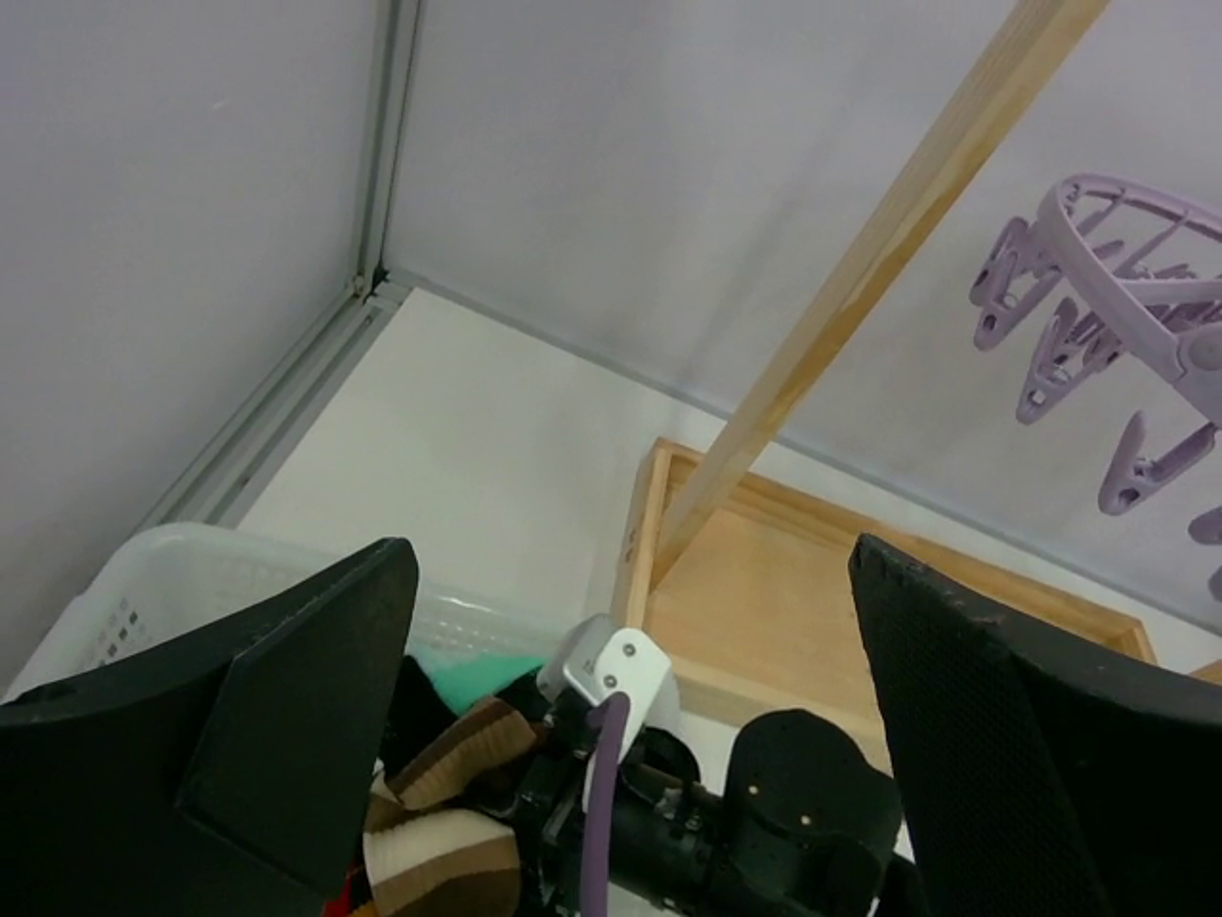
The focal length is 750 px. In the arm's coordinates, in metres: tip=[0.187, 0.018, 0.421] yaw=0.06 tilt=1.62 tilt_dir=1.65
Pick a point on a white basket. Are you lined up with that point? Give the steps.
White basket: pixel (184, 574)
Going straight down, the gripper lands at: (404, 900)
Error right in the image ~ -0.157 m
Error up in the image ~ 0.153 m
Image right, in the arm's axes = (cos(yaw), sin(yaw)) = (cos(0.06), sin(0.06)) = (0.998, 0.060)
Image up, in the arm's axes = (-sin(yaw), cos(yaw)) = (-0.060, 0.998)
Move = error right * image right + error up * image up = -0.157 * (0.998, 0.060) + 0.153 * (-0.060, 0.998) = (-0.166, 0.143) m
Target = tip + move = (0.187, 0.018) + (-0.166, 0.143) = (0.021, 0.161) m
Length of the move = sqrt((-0.166)**2 + 0.143**2) = 0.219 m
Lined up (within 0.02 m)? 0.219 >= 0.02, so no
